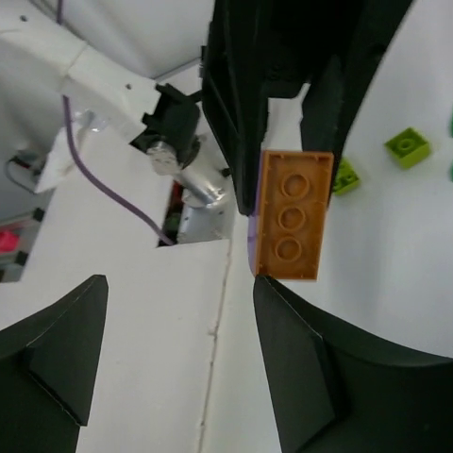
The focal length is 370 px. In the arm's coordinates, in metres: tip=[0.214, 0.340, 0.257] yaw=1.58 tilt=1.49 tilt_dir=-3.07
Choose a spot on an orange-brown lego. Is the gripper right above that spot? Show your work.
Orange-brown lego: pixel (296, 178)
Spot straight below the gripper: (358, 395)
Offset right in the image ~ 0.047 m, ignoring height (the point only appears left of the landing spot because of the viewpoint)
Offset up in the image ~ 0.053 m
Image right, in the arm's axes = (cos(yaw), sin(yaw)) = (cos(1.58), sin(1.58)) = (-0.009, 1.000)
Image up, in the arm's axes = (-sin(yaw), cos(yaw)) = (-1.000, -0.009)
Move = offset right * image right + offset up * image up = 0.047 * (-0.009, 1.000) + 0.053 * (-1.000, -0.009) = (-0.053, 0.047) m
Target = tip + move = (0.214, 0.340) + (-0.053, 0.047) = (0.161, 0.387) m
Distance to move = sqrt((-0.053)**2 + 0.047**2) = 0.071 m
Lined up (within 0.02 m)? 0.071 >= 0.02, so no
